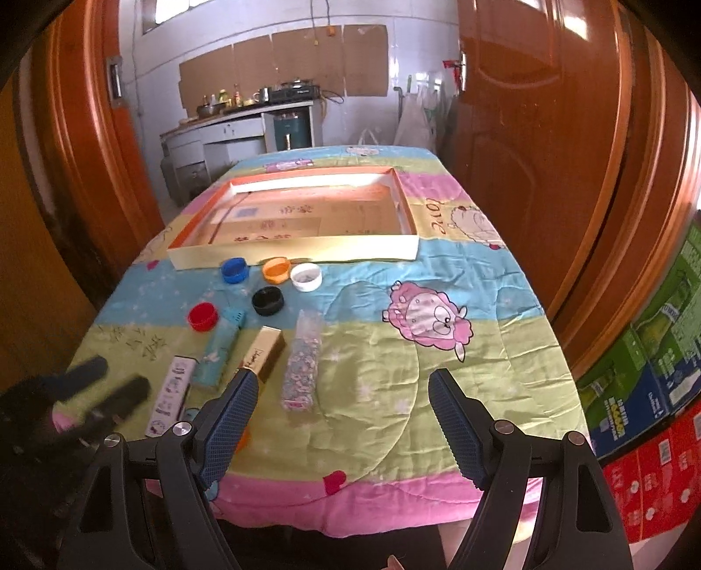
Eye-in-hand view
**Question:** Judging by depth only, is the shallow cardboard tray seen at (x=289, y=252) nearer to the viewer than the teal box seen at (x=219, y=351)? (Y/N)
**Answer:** N

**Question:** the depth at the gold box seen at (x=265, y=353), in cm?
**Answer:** 19.2 cm

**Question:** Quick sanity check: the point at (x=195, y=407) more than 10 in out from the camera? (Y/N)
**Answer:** N

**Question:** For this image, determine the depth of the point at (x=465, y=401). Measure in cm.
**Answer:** 8.4 cm

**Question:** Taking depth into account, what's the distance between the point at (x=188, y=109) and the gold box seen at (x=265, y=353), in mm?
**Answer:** 2669 mm

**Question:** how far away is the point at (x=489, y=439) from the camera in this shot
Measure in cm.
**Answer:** 6.6 cm

